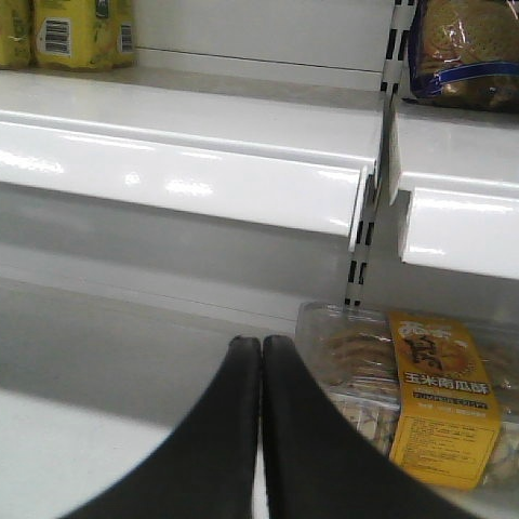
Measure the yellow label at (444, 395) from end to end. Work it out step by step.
Actual span ~ 15.2 cm
Endpoints: (444, 319), (445, 484)
Apparent span = sqrt((445 - 444)**2 + (484 - 319)**2) = 165 px
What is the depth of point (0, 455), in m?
0.455
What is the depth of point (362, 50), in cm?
53.7
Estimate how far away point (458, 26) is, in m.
0.415
